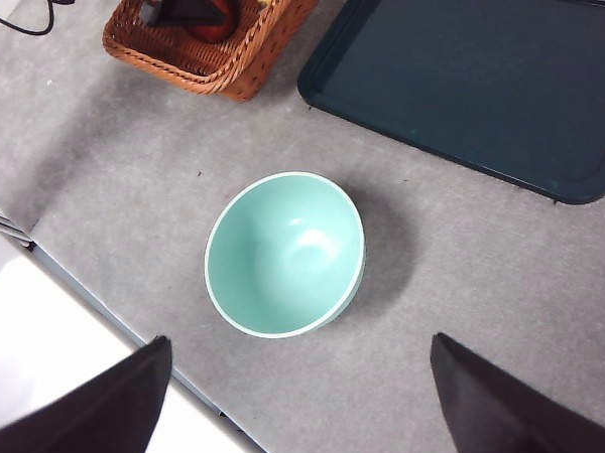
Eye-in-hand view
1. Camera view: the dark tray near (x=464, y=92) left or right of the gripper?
Hmm, right.
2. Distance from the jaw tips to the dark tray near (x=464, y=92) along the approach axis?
Looks like 10.7 in.
